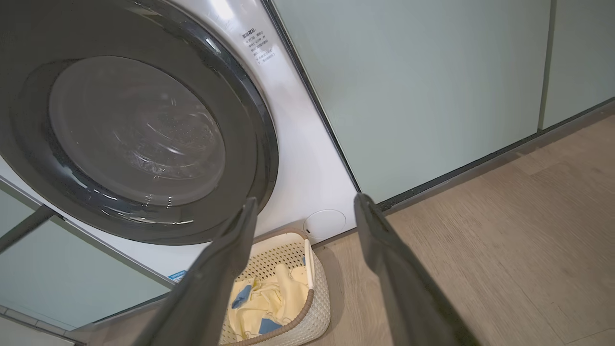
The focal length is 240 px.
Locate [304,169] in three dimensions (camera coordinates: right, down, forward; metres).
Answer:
(-0.004, -0.005, 0.489)

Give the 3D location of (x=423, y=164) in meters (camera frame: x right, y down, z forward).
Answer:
(0.263, -0.017, 0.528)

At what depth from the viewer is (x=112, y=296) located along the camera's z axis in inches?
27.24

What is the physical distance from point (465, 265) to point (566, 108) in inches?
16.52

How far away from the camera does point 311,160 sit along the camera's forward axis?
1.568ft

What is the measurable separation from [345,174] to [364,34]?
26.6 cm

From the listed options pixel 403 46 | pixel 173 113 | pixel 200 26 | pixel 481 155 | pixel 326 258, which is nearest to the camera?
pixel 200 26

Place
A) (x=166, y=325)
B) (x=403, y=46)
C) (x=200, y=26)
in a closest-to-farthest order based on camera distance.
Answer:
(x=166, y=325) < (x=200, y=26) < (x=403, y=46)

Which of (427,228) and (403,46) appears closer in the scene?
(403,46)

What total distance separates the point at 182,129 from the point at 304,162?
24.1cm

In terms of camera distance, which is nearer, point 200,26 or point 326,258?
point 200,26

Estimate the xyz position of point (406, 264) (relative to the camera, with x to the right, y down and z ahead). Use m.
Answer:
(0.028, 0.026, 0.066)

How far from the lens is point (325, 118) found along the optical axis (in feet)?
1.406

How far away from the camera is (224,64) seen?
31.5 centimetres

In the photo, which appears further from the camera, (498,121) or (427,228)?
(427,228)

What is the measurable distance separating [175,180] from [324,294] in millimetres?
400

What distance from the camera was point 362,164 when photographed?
0.503 metres

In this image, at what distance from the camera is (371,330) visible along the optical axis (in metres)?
0.468

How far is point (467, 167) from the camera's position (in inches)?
21.89

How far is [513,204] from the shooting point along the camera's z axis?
519 millimetres

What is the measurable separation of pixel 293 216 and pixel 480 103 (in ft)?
1.512

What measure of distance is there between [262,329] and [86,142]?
20.19 inches

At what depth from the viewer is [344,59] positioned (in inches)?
14.64
